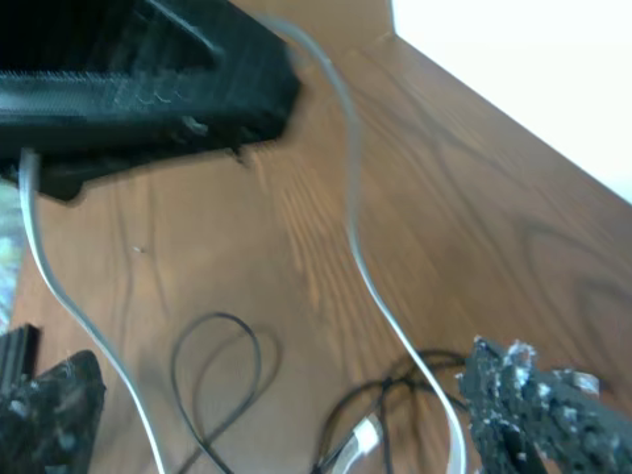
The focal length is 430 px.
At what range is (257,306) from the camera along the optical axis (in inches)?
20.45

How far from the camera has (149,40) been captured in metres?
0.082

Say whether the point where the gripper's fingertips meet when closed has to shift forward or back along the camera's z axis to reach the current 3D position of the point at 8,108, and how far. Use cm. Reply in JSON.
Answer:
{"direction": "back", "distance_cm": 2.1}

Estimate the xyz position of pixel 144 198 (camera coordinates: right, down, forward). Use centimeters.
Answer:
(-30.3, -6.8, 72.6)

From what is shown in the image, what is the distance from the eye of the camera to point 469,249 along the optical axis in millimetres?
498

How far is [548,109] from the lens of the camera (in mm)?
542

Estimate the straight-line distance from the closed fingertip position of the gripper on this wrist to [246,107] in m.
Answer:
0.061

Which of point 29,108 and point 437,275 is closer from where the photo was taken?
point 29,108

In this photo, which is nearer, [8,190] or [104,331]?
[104,331]

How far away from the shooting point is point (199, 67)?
81 mm

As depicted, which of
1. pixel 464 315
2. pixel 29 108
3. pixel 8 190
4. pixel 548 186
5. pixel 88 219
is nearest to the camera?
pixel 29 108

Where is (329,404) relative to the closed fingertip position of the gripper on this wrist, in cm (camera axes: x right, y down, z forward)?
(2.3, 13.1, 32.9)

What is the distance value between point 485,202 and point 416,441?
0.954 feet

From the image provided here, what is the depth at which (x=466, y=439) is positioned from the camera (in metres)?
0.090

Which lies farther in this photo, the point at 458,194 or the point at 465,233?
the point at 458,194

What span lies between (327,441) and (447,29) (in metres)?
0.609

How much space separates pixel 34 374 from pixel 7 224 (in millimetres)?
484

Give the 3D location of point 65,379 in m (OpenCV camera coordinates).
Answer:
(-0.046, 0.026, 0.073)

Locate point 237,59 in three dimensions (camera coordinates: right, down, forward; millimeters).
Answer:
(-15, -34, 80)

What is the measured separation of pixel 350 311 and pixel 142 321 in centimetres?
27.8

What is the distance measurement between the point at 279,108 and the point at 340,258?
1.504ft

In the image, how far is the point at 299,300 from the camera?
50.9cm

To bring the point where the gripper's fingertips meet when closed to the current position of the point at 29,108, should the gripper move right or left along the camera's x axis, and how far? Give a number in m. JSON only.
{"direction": "left", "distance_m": 0.043}

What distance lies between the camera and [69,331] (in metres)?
0.571

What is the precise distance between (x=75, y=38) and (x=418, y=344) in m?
0.418

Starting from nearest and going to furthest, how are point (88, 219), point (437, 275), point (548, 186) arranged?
point (437, 275) < point (548, 186) < point (88, 219)

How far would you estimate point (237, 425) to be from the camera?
43.1 cm
